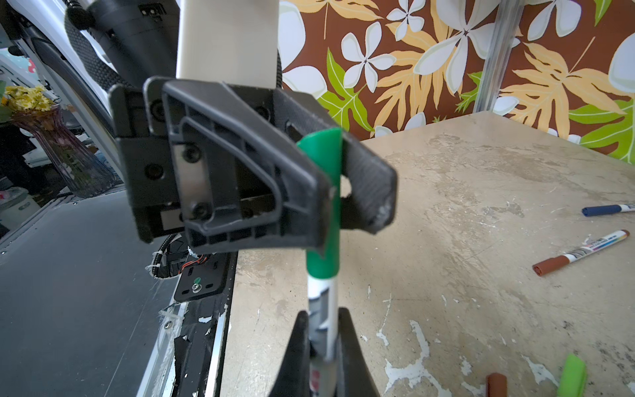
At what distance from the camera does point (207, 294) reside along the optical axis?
1.067ft

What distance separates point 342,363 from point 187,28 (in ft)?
0.462

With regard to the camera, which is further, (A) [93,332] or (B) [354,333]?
(A) [93,332]

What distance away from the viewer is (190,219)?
0.303 ft

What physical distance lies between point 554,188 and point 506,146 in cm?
14.9

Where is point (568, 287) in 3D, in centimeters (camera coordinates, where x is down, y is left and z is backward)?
(9.8, -29.1, -25.8)

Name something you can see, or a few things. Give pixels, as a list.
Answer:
- green cap (324, 263)

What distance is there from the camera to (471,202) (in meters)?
0.382

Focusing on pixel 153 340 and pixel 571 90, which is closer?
pixel 153 340

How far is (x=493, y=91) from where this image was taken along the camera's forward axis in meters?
0.645

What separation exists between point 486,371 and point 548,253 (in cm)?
18.4

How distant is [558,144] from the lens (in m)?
0.473

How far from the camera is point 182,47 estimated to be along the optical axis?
10.6cm

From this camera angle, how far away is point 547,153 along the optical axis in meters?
0.452

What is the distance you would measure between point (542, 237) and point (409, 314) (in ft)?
0.741

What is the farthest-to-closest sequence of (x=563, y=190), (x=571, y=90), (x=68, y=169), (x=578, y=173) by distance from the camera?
(x=68, y=169) > (x=571, y=90) > (x=578, y=173) > (x=563, y=190)

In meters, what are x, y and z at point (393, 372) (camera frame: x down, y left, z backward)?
(0.166, -0.077, -0.225)

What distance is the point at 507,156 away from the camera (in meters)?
0.466
